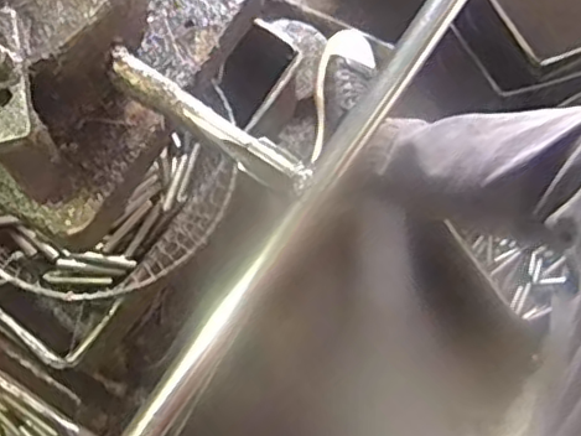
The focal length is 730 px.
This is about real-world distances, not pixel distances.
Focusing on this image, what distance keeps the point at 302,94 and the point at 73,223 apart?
2.197 ft

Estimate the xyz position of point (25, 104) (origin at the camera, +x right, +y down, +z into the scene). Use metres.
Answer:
(-0.155, -0.066, 0.412)

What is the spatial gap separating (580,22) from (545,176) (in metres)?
1.018

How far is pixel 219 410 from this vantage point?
1.337 meters

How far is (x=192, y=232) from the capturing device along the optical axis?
0.784 meters

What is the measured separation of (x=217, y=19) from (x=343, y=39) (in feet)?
1.909

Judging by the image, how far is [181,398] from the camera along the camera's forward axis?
17.54 inches

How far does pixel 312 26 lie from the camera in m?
1.166

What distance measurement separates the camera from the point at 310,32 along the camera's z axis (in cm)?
116.0

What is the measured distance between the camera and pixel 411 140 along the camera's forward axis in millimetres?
891

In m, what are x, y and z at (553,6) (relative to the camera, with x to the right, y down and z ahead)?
(0.550, -0.450, 1.585)

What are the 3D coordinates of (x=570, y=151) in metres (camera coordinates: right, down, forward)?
(0.258, -0.063, 0.705)

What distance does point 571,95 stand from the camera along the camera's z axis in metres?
1.561

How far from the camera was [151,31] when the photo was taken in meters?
0.536

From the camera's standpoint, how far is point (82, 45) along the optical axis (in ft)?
1.487
